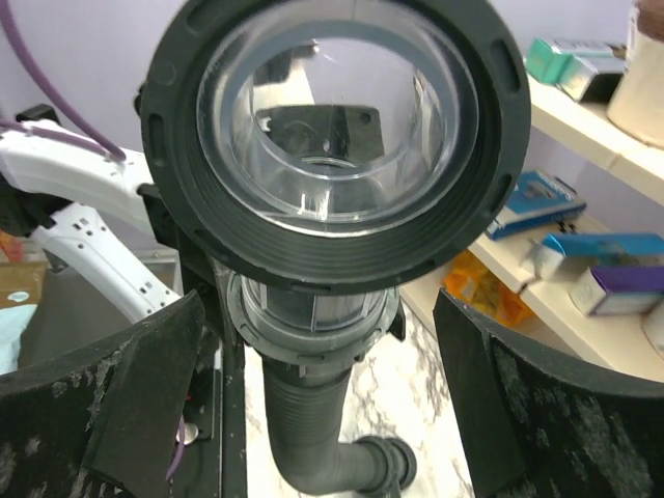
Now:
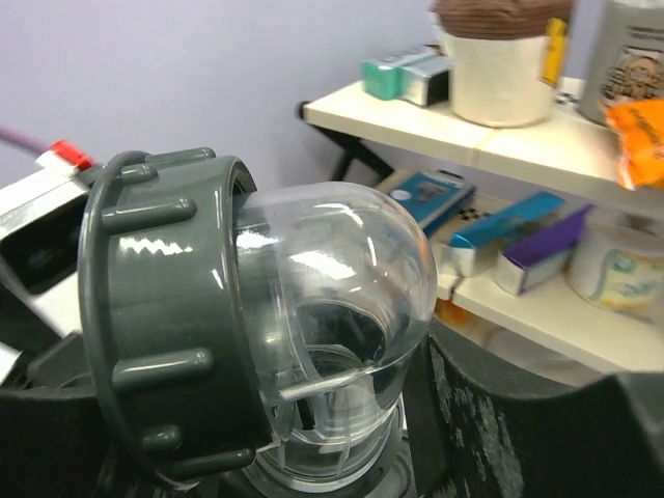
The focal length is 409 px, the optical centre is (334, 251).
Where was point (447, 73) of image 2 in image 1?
[620, 75]
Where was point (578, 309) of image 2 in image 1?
[643, 352]
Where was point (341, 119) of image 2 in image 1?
hidden
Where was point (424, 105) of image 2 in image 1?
[579, 100]
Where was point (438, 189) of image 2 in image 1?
[547, 193]
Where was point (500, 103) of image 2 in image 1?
out of view
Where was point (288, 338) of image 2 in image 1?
moved
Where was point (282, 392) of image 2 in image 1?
moved
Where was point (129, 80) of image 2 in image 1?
out of view
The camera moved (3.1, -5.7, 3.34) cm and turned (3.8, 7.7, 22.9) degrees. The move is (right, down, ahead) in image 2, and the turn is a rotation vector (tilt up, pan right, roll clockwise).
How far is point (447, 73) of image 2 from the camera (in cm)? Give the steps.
Match in image 1: (620, 75)
Lens distortion: small
With the camera's turn undone = (620, 75) rotated by (-3.8, -7.7, -22.9) degrees = (464, 39)
Shift in y = 39 - 73 = -34 px
Pixels from centre = 39 - 251 = -212 px
Depth = (focal length * move down - pixels from centre * move ahead) / shift = (409 * (-5.7) - (-212) * 3.34) / (-34) = (-2331.3 - (-708.08)) / (-34) = -1623.22 / (-34) = 47.7 cm
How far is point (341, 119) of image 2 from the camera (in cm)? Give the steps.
Match in image 1: hidden, so can't triangulate
Depth: about 48.9 cm
